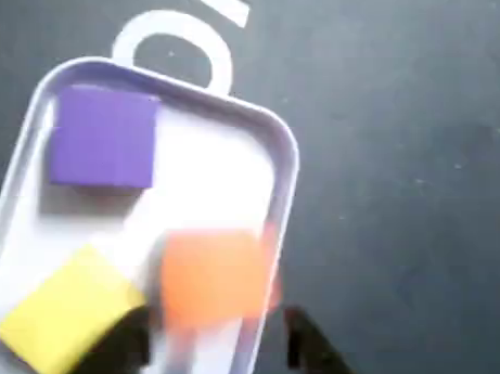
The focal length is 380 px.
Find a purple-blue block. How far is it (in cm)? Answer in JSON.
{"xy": [103, 137], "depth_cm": 8.8}
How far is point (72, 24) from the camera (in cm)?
10.2
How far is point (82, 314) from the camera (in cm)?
9.8
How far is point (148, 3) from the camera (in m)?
0.107
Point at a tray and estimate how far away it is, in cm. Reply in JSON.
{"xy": [202, 162], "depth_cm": 11.3}
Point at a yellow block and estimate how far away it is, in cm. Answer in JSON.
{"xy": [63, 323], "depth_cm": 9.6}
